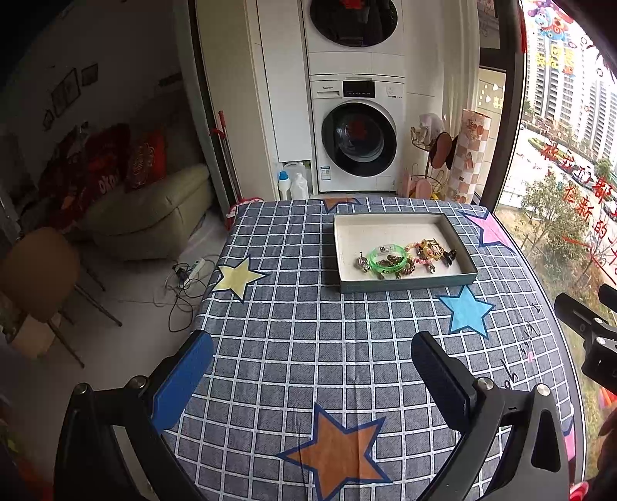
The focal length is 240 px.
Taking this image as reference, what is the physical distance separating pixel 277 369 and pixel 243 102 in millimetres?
1223

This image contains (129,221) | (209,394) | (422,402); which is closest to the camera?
(422,402)

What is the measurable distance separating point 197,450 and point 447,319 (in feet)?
1.577

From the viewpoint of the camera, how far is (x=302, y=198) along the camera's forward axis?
1.535 meters

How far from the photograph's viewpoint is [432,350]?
0.089 metres

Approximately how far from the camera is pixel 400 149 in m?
1.414

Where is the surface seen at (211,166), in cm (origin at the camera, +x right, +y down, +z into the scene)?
(-60.3, -59.2, 127.6)

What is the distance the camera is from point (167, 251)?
46.80 inches

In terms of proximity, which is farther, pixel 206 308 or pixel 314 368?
pixel 206 308

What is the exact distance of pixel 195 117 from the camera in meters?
1.040

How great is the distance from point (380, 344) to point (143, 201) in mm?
1283

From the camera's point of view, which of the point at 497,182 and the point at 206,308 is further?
the point at 497,182

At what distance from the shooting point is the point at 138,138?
4.185 ft

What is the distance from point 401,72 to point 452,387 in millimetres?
1617

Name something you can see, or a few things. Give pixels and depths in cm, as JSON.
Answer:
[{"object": "checked desk", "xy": [309, 328], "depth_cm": 39.8}]

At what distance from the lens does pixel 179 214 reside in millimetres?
1080

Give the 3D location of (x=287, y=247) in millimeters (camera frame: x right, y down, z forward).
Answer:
(-55, -38, 546)

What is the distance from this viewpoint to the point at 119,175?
1358 mm
